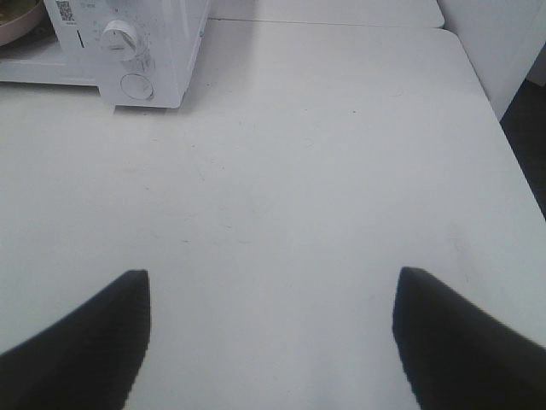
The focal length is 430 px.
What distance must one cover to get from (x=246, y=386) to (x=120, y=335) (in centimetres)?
25.5

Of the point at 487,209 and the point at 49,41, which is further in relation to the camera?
the point at 49,41

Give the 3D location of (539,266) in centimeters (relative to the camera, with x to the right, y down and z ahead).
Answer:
(24.8, 7.3, 40.1)

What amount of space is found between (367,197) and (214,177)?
166 millimetres

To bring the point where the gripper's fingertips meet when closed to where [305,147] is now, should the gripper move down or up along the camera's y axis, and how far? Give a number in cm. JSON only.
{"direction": "up", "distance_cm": 8.0}

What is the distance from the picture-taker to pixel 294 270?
39.1cm

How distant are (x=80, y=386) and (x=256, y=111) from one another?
1.581 feet

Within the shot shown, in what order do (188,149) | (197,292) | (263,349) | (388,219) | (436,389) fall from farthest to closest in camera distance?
1. (188,149)
2. (388,219)
3. (197,292)
4. (263,349)
5. (436,389)

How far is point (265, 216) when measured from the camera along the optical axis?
1.412ft

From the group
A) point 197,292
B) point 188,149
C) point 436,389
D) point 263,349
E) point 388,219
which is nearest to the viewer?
point 436,389

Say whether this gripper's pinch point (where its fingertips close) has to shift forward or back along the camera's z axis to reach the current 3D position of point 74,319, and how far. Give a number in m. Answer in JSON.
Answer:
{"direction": "back", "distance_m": 0.031}

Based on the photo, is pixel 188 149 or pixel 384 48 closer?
pixel 188 149

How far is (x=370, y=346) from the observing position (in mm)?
346

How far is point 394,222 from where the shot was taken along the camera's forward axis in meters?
0.430

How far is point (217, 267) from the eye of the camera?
1.282ft

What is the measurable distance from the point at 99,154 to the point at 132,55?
118mm

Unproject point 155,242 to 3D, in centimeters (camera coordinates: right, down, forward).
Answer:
(-11.2, 5.1, 40.9)

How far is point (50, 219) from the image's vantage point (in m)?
0.424

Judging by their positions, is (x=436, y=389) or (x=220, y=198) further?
(x=220, y=198)

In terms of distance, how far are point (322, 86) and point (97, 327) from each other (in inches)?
20.85

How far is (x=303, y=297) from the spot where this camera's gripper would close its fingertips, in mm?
261

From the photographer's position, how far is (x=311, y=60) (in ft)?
2.031

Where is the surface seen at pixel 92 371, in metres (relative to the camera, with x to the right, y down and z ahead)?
(-0.035, 0.035, 0.084)

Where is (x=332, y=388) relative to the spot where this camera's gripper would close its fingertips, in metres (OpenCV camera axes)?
(0.045, 0.119, 0.204)

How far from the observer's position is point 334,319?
14.20 inches

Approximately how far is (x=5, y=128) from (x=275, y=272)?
37.0 centimetres

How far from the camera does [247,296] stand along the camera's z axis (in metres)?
0.372
